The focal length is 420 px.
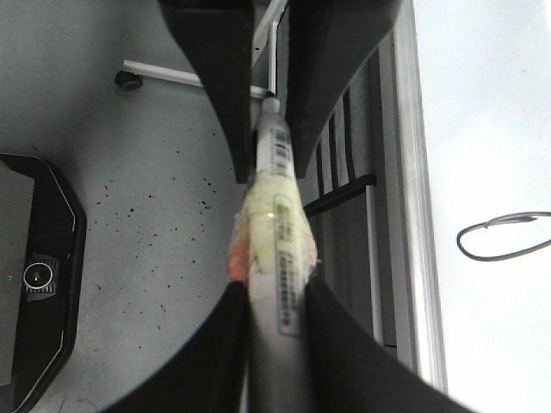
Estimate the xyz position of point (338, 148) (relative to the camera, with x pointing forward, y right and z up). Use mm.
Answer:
(515, 73, 60)

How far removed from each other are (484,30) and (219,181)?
0.87 meters

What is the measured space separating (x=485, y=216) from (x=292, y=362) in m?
0.26

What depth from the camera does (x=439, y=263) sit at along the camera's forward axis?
315 millimetres

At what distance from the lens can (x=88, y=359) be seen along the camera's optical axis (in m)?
0.92

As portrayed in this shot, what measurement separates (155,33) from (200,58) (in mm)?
1175

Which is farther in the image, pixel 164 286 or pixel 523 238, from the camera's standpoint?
pixel 164 286

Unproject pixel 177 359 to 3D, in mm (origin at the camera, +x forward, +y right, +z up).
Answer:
(76, -18, -29)

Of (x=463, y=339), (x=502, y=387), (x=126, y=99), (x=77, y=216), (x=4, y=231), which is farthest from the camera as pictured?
(x=126, y=99)

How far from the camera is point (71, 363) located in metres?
0.91

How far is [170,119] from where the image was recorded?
1126mm

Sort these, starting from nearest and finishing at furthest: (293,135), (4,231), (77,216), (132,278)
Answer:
(293,135) < (4,231) < (77,216) < (132,278)

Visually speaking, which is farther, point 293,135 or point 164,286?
point 164,286

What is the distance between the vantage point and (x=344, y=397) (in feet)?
0.21

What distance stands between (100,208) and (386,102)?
2.660 feet

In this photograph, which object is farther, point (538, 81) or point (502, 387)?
point (538, 81)

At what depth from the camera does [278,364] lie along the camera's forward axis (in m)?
0.09

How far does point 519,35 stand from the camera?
0.31m

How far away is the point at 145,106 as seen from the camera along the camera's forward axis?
3.647 feet

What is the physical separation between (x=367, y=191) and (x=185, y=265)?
69.4 cm

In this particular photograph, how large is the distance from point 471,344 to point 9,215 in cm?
72.8

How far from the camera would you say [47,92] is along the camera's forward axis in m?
1.03

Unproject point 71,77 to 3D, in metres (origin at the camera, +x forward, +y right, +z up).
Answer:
(1.060, -0.516, 0.298)
